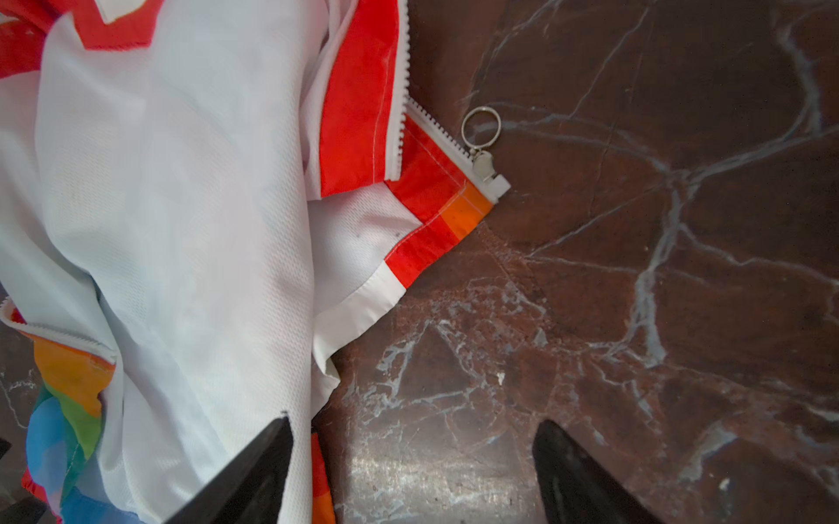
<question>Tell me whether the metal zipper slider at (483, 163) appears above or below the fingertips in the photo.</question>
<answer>above</answer>
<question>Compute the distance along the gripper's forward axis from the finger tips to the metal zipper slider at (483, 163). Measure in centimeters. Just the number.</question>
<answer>9.6</answer>
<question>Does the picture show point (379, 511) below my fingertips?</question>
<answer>yes</answer>
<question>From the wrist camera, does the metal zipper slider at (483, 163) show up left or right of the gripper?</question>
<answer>right</answer>
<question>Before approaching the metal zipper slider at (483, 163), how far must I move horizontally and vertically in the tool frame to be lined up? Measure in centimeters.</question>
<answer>right 4.0 / up 6.3</answer>
